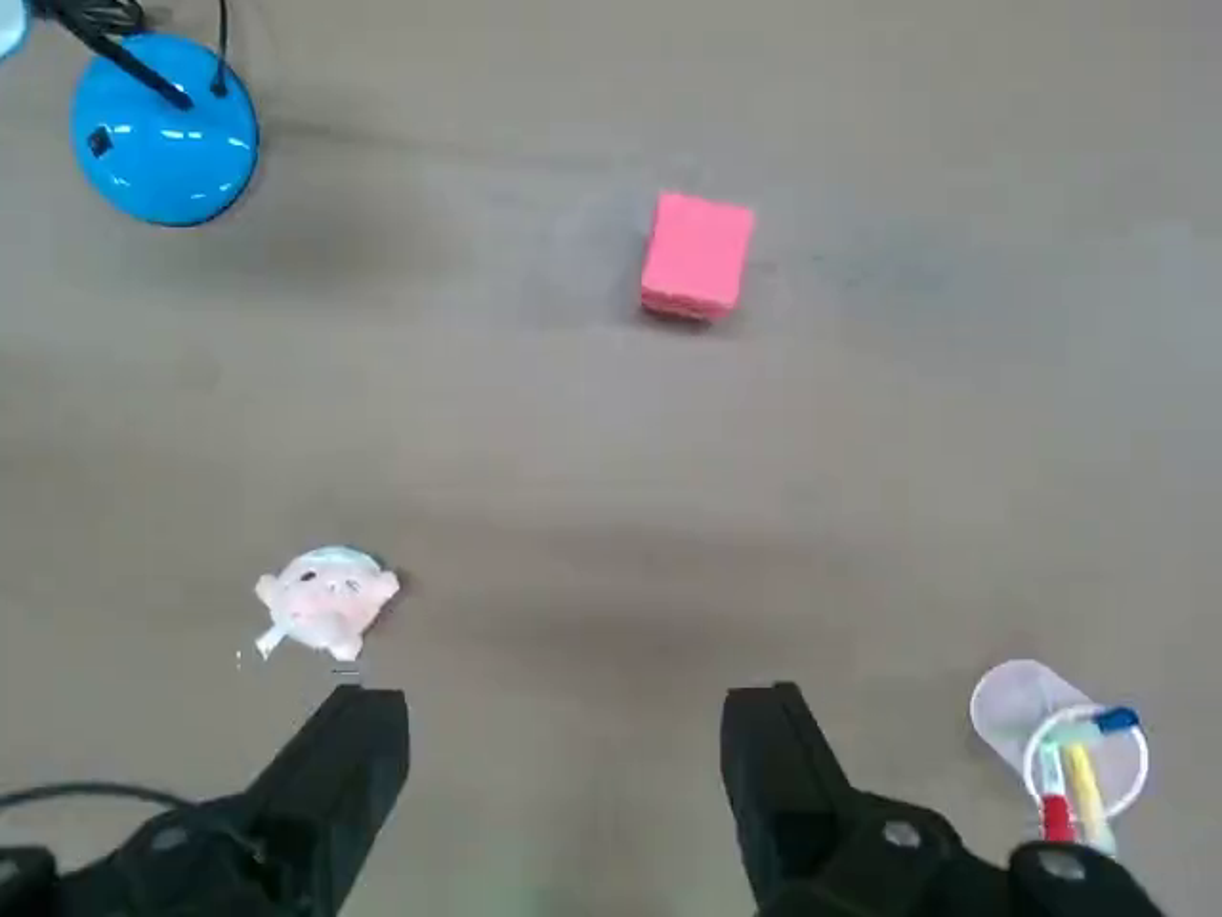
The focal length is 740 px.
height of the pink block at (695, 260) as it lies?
It's 4.9 in tall.

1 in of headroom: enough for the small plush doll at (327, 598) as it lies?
nope

